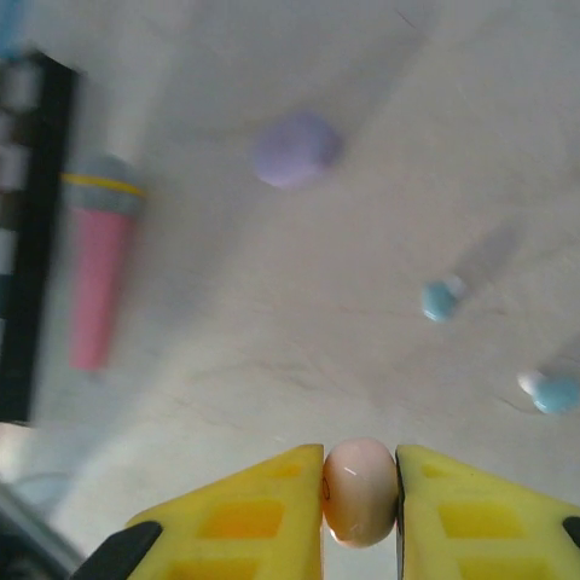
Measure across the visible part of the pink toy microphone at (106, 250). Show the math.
Physical size ≈ 15.1 cm
Opposite edges: (102, 157), (110, 341)
Size in pixels = √((110 − 102)² + (341 − 157)²) = 184 px
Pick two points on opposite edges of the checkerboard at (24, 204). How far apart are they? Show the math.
Physical size ≈ 34.4 cm
Opposite edges: (24, 57), (24, 422)
Size in pixels = 422 − 57 = 365 px
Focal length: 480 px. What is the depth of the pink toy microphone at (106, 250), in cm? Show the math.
Depth = focal length × physical size / size in pixels = 480 × 15.1 / 184 = 39.4 cm
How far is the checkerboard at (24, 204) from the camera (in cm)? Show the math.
Depth = focal length × physical size / size in pixels = 480 × 34.4 / 365 = 45.2 cm
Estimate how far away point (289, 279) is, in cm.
32.3
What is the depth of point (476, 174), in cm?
27.2
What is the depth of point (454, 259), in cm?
27.2
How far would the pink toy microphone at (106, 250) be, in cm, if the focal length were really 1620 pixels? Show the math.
Depth = focal length × physical size / size in pixels = 1620 × 15.1 / 184 = 132.9 cm
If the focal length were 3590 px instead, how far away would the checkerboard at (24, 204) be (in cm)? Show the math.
Depth = focal length × physical size / size in pixels = 3590 × 34.4 / 365 = 338.3 cm
